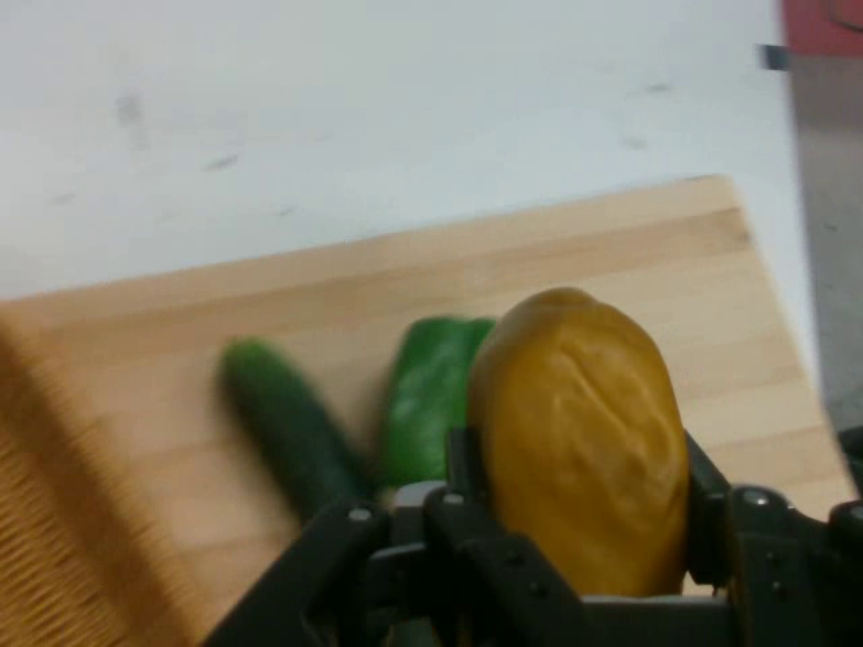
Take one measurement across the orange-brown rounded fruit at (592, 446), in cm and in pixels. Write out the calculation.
True span ≈ 3.8 cm
Endpoints: (489, 476), (681, 421)
Span in the image = √((681 − 489)² + (476 − 421)²) = 200 px
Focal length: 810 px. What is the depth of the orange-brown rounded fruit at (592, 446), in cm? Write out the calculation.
Depth = focal length × true span / span in the image = 810 × 3.8 / 200 = 15.4 cm
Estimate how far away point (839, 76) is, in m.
1.160
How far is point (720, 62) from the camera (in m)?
0.483
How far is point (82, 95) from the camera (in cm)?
45.6
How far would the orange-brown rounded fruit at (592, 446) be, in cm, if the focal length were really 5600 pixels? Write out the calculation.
Depth = focal length × true span / span in the image = 5600 × 3.8 / 200 = 106.4 cm
